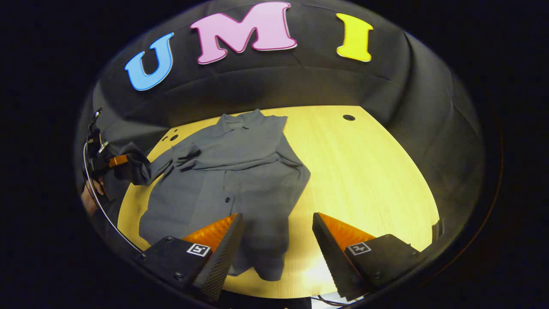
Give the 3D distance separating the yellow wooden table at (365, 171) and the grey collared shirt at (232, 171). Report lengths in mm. Around 351 millimeters
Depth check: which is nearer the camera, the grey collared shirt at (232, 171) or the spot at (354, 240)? The spot at (354, 240)
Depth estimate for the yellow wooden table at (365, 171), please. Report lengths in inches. Around 11.8 inches
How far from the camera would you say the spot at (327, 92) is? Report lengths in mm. Around 516 millimeters
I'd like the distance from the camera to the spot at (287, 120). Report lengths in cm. Around 51.9 centimeters
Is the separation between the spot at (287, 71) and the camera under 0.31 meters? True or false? False
